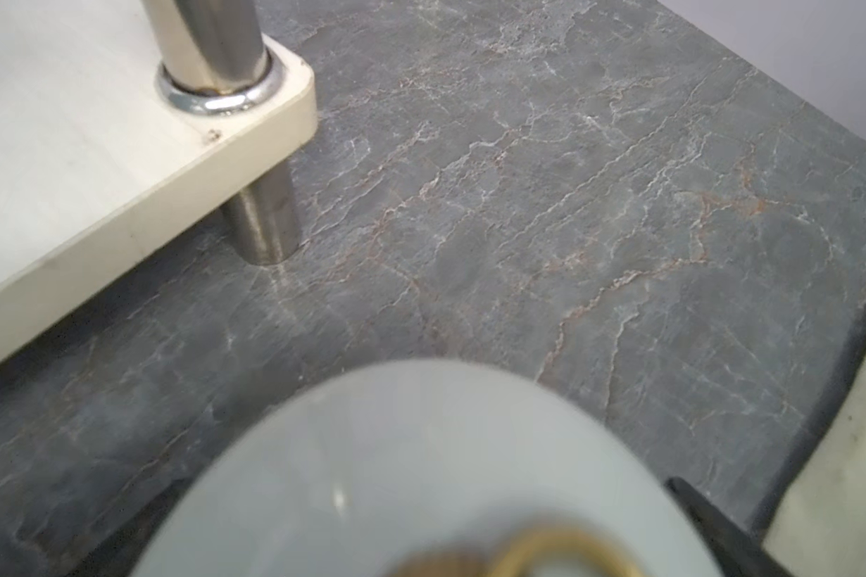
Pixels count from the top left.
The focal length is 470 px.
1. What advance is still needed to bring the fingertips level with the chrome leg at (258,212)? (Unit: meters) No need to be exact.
0.07
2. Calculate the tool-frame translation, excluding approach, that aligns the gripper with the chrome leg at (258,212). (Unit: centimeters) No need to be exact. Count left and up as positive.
(5, 3)
